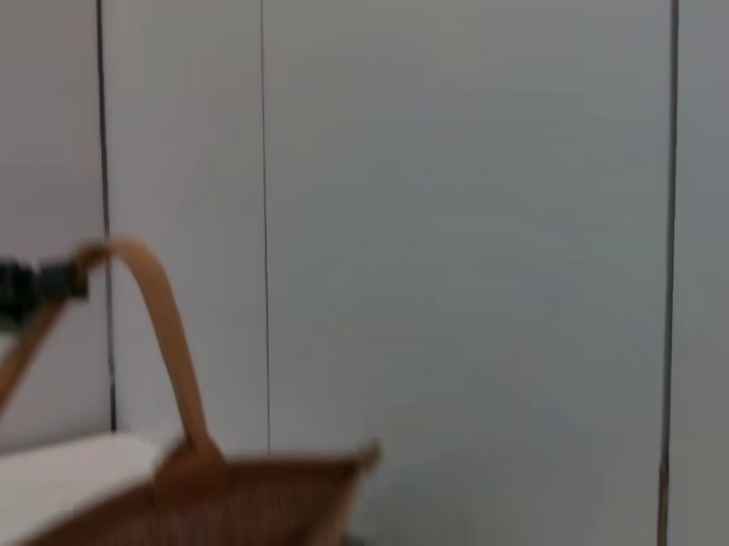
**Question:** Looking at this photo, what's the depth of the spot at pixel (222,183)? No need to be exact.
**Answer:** 0.73 meters.

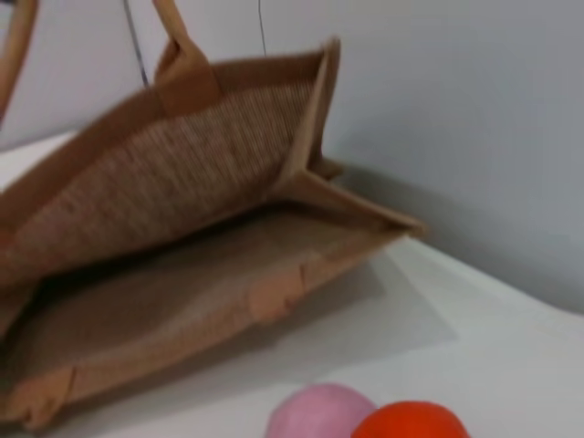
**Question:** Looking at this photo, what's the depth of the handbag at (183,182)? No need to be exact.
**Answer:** 0.43 meters.

